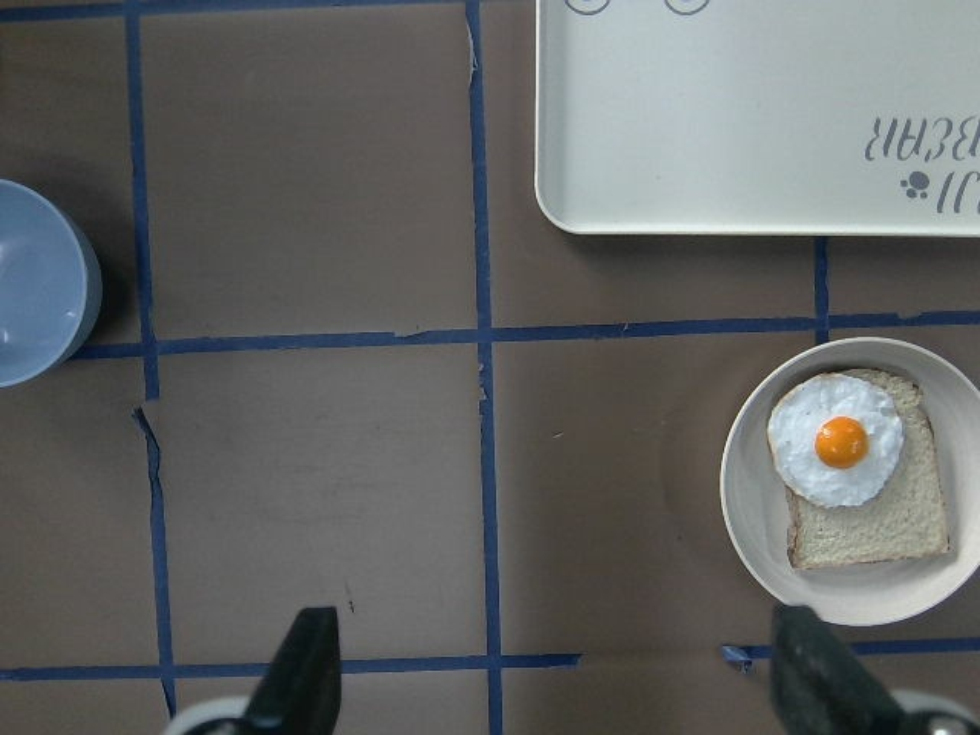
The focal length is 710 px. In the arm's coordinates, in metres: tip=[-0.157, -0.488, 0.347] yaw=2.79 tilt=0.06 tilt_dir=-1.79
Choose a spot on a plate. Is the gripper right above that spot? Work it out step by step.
Plate: pixel (879, 593)
Where the gripper would land: (516, 429)
Gap right in the picture: about 0.258 m
Gap up in the picture: about -0.119 m
Picture right, in the arm's axes = (cos(yaw), sin(yaw)) = (cos(2.79), sin(2.79)) = (-0.939, 0.344)
Picture up, in the arm's axes = (-sin(yaw), cos(yaw)) = (-0.344, -0.939)
Move = gap right * picture right + gap up * picture up = 0.258 * (-0.939, 0.344) + (-0.119) * (-0.344, -0.939) = (-0.201, 0.200) m
Goal = tip + move = (-0.157, -0.488) + (-0.201, 0.200) = (-0.358, -0.288) m
Distance to move = sqrt((-0.201)^2 + 0.200^2) = 0.284 m
Lined up (within 0.02 m)? 0.284 >= 0.02, so no
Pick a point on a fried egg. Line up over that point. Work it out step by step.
Fried egg: pixel (835, 432)
Where the gripper would land: (516, 429)
Gap right in the picture: about 0.214 m
Gap up in the picture: about 0.000 m
Picture right, in the arm's axes = (cos(yaw), sin(yaw)) = (cos(2.79), sin(2.79)) = (-0.939, 0.344)
Picture up, in the arm's axes = (-sin(yaw), cos(yaw)) = (-0.344, -0.939)
Move = gap right * picture right + gap up * picture up = 0.214 * (-0.939, 0.344) + 0.000 * (-0.344, -0.939) = (-0.201, 0.074) m
Goal = tip + move = (-0.157, -0.488) + (-0.201, 0.074) = (-0.358, -0.414) m
Distance to move = sqrt((-0.201)^2 + 0.074^2) = 0.214 m
Lined up to begin with (within 0.02 m)? 0.214 >= 0.02, so no
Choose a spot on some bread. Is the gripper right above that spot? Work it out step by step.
Bread: pixel (899, 524)
Where the gripper would land: (516, 429)
Gap right in the picture: about 0.267 m
Gap up in the picture: about -0.067 m
Picture right, in the arm's axes = (cos(yaw), sin(yaw)) = (cos(2.79), sin(2.79)) = (-0.939, 0.344)
Picture up, in the arm's axes = (-sin(yaw), cos(yaw)) = (-0.344, -0.939)
Move = gap right * picture right + gap up * picture up = 0.267 * (-0.939, 0.344) + (-0.067) * (-0.344, -0.939) = (-0.228, 0.155) m
Goal = tip + move = (-0.157, -0.488) + (-0.228, 0.155) = (-0.385, -0.333) m
Distance to move = sqrt((-0.228)^2 + 0.155^2) = 0.276 m
Lined up (within 0.02 m)? 0.276 >= 0.02, so no
